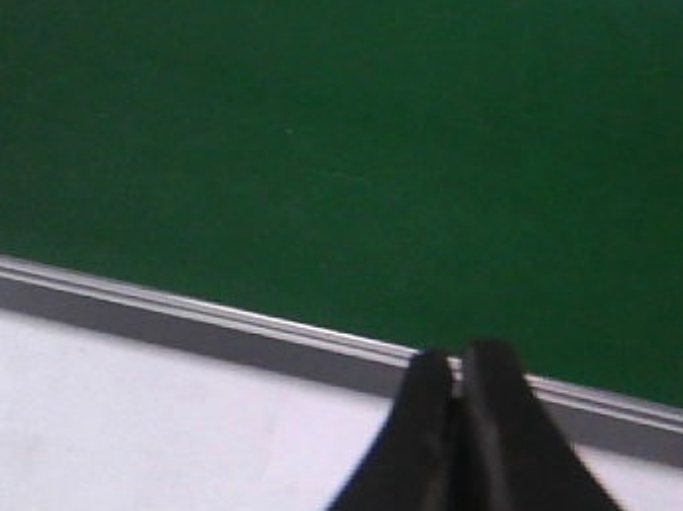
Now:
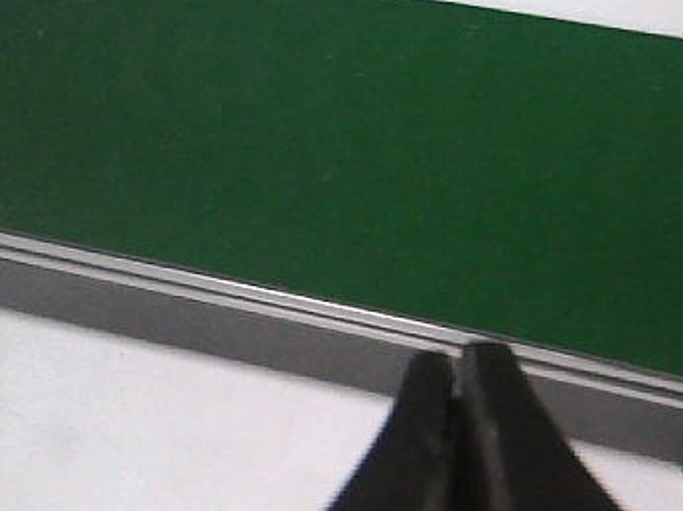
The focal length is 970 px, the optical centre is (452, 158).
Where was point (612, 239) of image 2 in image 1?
[626, 245]
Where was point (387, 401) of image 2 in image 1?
[384, 402]
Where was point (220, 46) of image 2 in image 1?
[168, 2]
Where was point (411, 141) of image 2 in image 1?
[393, 122]
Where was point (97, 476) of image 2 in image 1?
[62, 489]
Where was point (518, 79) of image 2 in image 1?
[516, 43]
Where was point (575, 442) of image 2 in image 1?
[578, 446]
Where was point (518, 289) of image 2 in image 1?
[517, 307]
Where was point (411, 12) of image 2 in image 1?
out of view
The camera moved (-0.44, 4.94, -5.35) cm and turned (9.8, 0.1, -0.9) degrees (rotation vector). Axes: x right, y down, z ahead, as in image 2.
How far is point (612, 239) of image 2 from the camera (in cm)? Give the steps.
Match in image 1: (626, 245)
Lens distortion: small
Corrected for the turn = (626, 245) rotated by (-9.8, -0.1, 0.9) degrees = (627, 419)
Shift in y = 419 - 239 = 180 px
Pixels from centre = 419 - 158 = 261 px
Depth = (focal length * move down - pixels from centre * move ahead) / shift = (970 * 4.94 - 261 * (-5.35)) / 180 = (4791.8 - (-1396.35)) / 180 = 6188.15 / 180 = 34.4 cm
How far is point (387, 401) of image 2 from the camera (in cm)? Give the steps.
Match in image 1: (384, 402)
Lens distortion: small
Corrected for the turn = (384, 402) rotated by (-9.8, -0.1, 0.9) degrees = (373, 587)
Shift in y = 587 - 401 = 186 px
Pixels from centre = 587 - 158 = 429 px
Depth = (focal length * move down - pixels from centre * move ahead) / shift = (970 * 4.94 - 429 * (-5.35)) / 186 = (4791.8 - (-2295.15)) / 186 = 7086.95 / 186 = 38.1 cm
